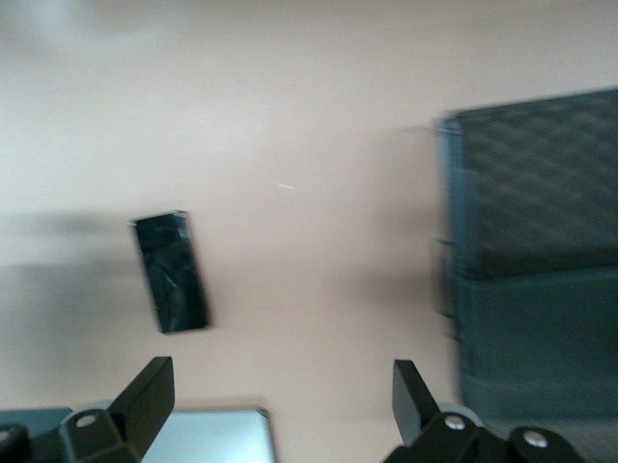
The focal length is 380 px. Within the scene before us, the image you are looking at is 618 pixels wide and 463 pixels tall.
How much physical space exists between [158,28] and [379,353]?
47.2cm

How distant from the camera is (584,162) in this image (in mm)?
391

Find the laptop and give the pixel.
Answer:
(217,437)

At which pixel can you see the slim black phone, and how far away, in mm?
[171, 273], 485 mm

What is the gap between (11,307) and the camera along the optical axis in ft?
1.758

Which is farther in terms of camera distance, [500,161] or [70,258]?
[70,258]

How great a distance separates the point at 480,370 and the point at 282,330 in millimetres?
235

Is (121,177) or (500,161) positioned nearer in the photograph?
(500,161)

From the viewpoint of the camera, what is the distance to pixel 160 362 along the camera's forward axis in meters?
0.142

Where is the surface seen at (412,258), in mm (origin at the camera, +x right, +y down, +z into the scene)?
(119, 30, 438)

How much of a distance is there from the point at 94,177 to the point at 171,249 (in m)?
0.137

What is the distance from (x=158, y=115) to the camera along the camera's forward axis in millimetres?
452

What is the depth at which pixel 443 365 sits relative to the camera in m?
0.455

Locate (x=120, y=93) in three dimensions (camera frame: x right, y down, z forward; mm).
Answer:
(-234, -172, 454)

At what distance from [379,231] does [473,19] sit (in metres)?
0.243

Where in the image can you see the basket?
(531, 261)

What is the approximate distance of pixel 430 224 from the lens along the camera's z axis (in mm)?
427

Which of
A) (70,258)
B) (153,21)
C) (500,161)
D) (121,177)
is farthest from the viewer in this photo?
(70,258)

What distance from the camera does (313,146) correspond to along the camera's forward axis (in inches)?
16.99

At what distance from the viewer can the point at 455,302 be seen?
0.353m
